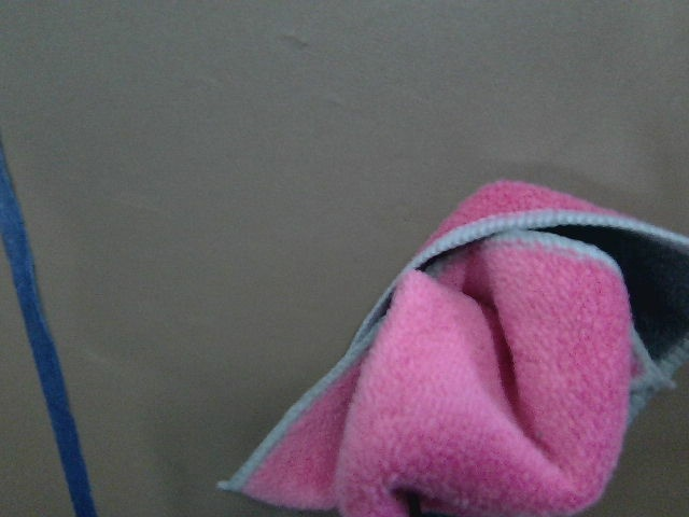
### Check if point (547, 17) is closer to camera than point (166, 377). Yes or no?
yes

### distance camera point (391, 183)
approx. 16.6 cm

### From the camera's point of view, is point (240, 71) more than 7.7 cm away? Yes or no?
yes

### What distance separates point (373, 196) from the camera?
approx. 16.8 cm

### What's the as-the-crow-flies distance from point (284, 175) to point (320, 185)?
approx. 1.2 cm

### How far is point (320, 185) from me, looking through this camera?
approx. 16.8 cm

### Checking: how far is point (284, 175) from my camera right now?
approx. 16.7 cm

